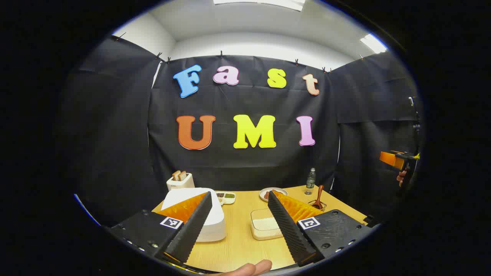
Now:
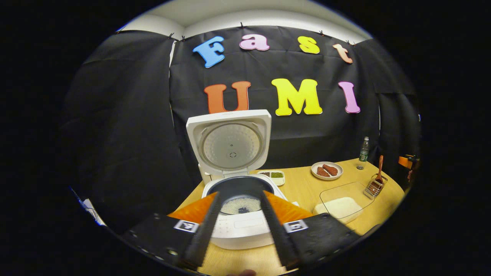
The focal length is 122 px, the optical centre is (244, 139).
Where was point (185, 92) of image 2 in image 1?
[161, 118]
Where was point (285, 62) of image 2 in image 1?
[250, 97]
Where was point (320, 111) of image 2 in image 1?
[273, 145]
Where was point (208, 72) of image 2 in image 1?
[182, 102]
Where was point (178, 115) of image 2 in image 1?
[153, 139]
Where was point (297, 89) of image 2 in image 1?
[255, 125]
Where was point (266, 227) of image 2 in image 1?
hidden
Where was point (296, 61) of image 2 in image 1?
[260, 97]
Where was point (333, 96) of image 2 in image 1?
[290, 130]
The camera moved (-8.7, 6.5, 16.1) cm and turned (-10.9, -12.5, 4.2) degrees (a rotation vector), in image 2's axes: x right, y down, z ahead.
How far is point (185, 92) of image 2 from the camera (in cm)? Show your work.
Same point in image 1: (161, 118)
Lens distortion: too large to triangulate
Depth by eye ≈ 73.6 cm
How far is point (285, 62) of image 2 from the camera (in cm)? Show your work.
Same point in image 1: (250, 97)
Lens distortion: too large to triangulate
Depth by eye ≈ 67.2 cm
